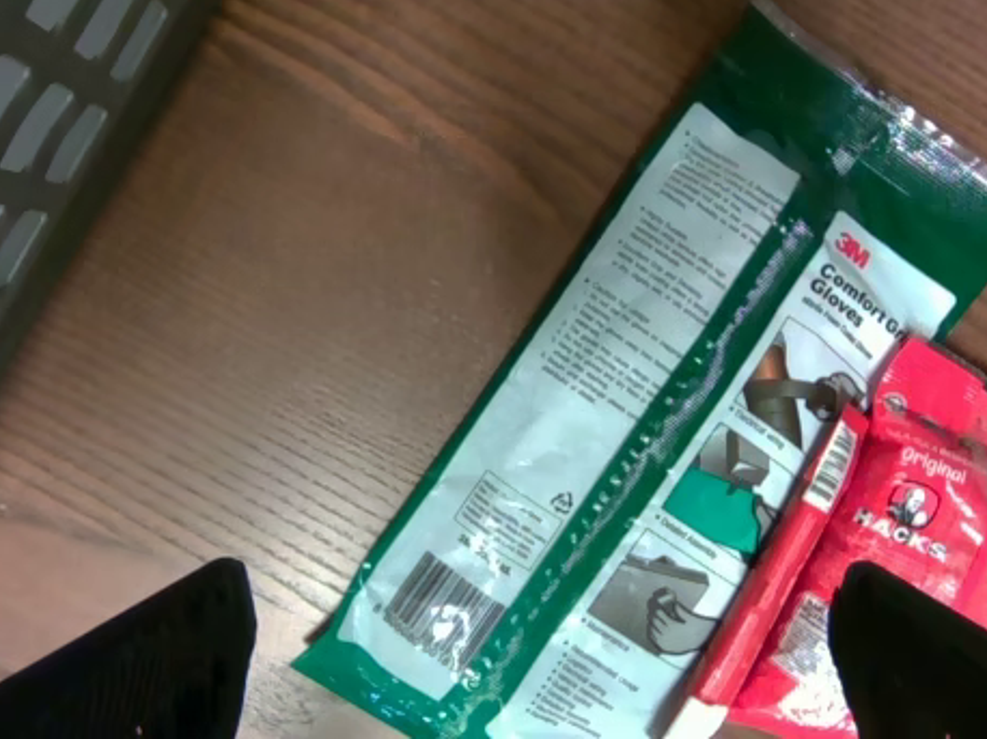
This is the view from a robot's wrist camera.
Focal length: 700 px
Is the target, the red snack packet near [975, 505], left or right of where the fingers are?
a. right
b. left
a
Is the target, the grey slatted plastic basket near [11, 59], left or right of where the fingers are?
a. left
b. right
a
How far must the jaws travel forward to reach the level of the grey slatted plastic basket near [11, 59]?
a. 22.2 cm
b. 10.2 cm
b
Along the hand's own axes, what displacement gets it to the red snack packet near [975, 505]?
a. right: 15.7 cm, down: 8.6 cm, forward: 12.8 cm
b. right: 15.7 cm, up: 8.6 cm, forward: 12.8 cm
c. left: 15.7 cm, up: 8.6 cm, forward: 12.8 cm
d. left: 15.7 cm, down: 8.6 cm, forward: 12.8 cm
a
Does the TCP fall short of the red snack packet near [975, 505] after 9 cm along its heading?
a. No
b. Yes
b
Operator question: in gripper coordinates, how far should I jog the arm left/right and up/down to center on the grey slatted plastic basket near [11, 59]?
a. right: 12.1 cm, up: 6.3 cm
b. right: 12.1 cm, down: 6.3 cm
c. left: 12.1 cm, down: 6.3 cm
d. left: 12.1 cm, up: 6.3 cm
d
